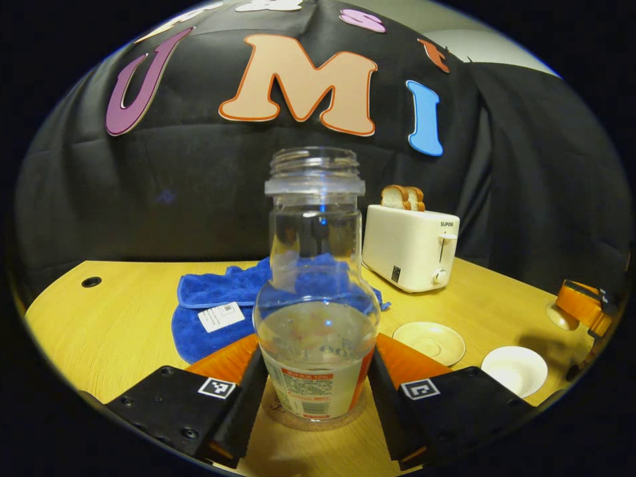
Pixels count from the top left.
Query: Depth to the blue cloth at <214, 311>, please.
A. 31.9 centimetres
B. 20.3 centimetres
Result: B. 20.3 centimetres
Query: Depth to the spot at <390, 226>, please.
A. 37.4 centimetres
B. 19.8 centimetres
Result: A. 37.4 centimetres
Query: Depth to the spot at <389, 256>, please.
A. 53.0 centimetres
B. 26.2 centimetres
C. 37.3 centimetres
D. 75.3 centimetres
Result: C. 37.3 centimetres
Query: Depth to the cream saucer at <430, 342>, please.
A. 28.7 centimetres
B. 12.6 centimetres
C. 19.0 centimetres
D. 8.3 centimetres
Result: C. 19.0 centimetres
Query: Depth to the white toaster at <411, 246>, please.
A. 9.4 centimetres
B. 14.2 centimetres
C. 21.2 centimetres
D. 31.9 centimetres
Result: D. 31.9 centimetres
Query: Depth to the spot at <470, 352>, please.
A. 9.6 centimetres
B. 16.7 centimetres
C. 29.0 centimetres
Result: B. 16.7 centimetres
